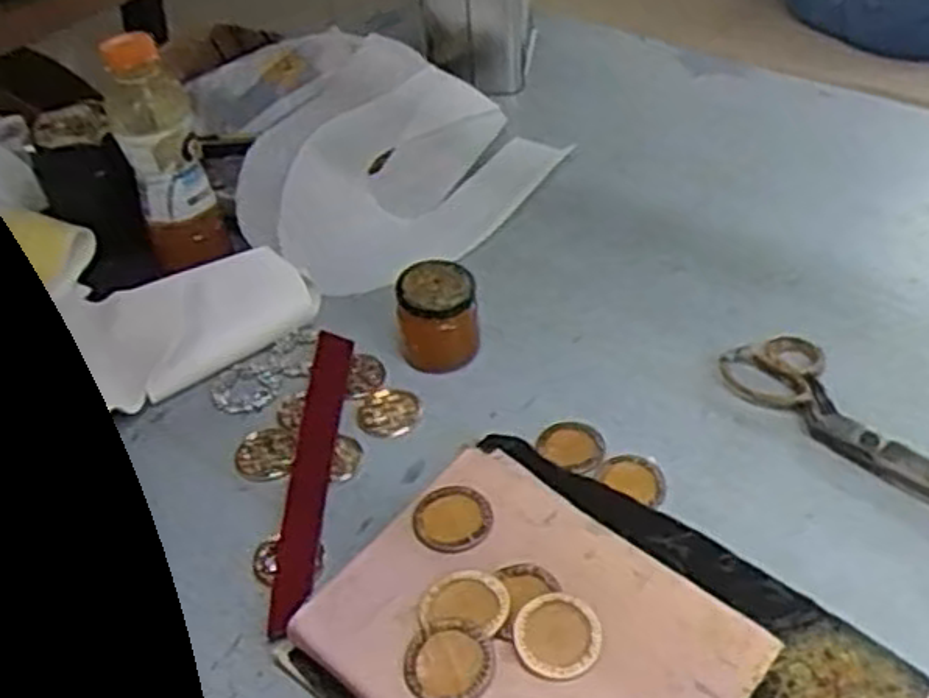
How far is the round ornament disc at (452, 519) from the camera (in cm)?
59.0
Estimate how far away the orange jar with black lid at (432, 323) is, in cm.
74.2
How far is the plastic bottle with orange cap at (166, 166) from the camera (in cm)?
82.0
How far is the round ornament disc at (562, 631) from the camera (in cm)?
52.3
